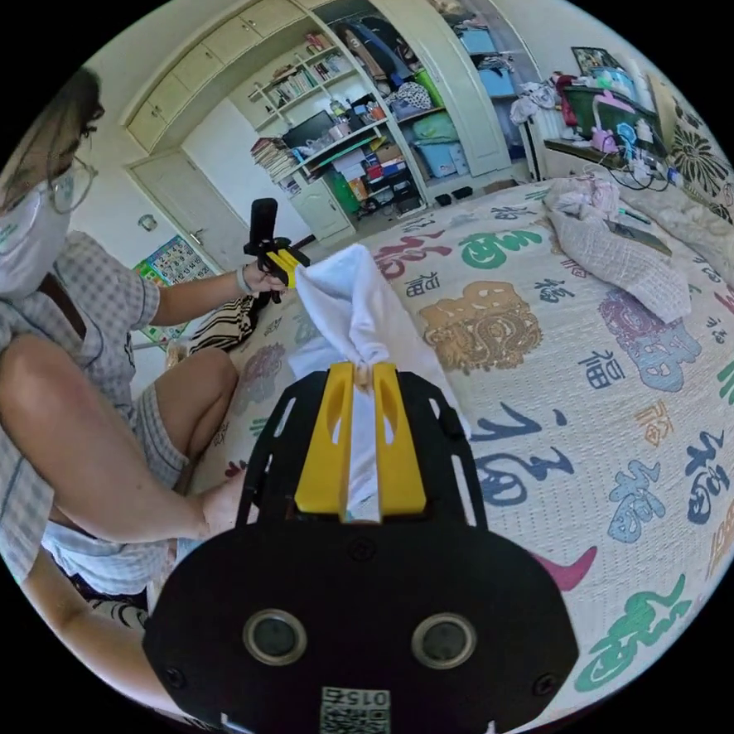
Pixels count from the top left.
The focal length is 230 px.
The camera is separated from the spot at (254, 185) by 2.091 m.
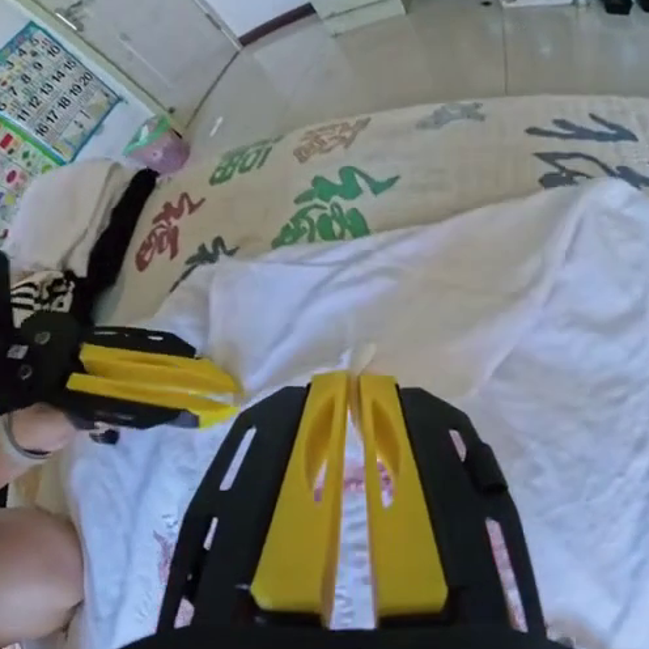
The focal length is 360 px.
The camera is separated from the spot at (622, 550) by 0.117 m.
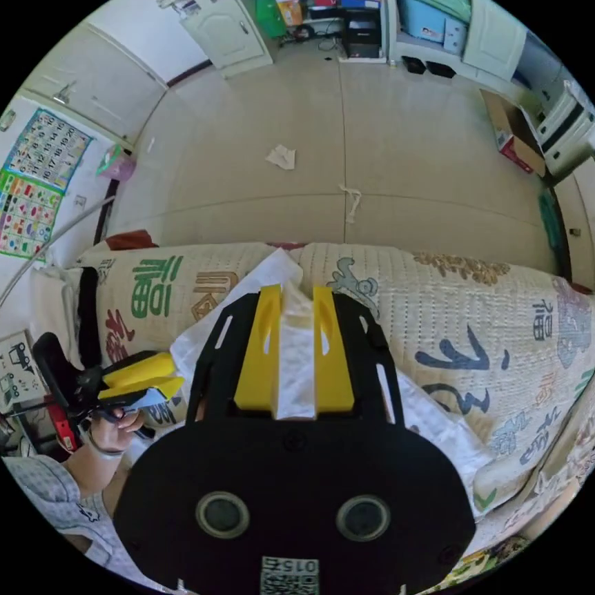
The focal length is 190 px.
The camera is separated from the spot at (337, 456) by 0.041 m.
